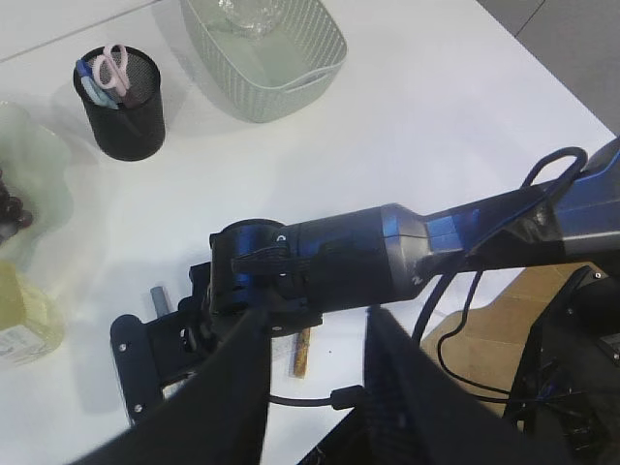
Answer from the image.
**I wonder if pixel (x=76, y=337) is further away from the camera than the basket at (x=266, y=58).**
No.

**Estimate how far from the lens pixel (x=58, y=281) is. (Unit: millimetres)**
I'd say 500mm.

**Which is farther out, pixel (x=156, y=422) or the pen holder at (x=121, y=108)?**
The pen holder at (x=121, y=108).

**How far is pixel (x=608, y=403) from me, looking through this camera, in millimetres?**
Roughly 545mm.

